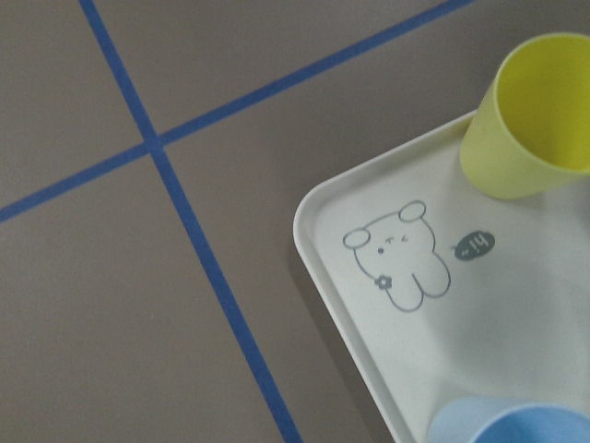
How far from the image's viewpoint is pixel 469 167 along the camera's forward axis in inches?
10.64

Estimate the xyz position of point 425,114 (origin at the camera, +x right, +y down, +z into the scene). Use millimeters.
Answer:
(91, -77, 302)

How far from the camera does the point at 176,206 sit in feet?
0.96

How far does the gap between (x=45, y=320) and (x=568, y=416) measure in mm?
303

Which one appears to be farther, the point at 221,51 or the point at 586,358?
the point at 221,51

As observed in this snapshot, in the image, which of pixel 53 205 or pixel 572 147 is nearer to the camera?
pixel 572 147

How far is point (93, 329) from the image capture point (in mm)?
275

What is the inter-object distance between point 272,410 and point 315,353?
0.04m

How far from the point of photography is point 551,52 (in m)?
0.23

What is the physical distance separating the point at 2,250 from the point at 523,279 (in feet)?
1.12

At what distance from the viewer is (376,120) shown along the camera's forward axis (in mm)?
302

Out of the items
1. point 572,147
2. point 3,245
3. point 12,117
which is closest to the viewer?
point 572,147

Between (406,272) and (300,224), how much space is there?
7.3 cm

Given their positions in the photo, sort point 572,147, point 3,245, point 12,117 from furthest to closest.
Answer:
point 12,117, point 3,245, point 572,147

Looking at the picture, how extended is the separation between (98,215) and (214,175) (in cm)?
8.3

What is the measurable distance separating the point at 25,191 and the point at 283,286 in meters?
0.19

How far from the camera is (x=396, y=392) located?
0.846ft

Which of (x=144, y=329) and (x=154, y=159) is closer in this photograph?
(x=144, y=329)

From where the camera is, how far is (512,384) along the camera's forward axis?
25.6 cm

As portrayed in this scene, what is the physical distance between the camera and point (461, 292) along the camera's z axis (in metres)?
0.27

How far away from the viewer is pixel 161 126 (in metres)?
0.31

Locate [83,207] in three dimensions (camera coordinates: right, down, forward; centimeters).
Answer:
(-14.6, -1.2, 29.4)

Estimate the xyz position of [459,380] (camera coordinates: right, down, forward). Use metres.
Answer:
(0.099, 0.094, 0.257)
